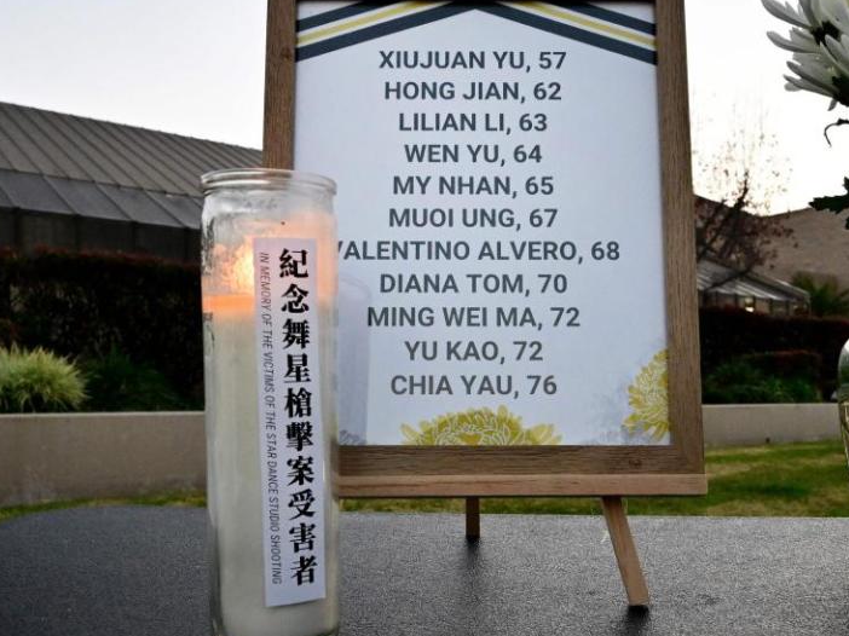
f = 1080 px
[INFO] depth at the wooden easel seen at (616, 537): 53.8 cm
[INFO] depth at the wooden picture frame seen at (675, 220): 58.0 cm
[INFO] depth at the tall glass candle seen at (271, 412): 44.3 cm
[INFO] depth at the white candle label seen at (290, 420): 44.7 cm
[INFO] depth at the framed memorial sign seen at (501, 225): 58.2 cm
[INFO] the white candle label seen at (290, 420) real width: 2.4 cm
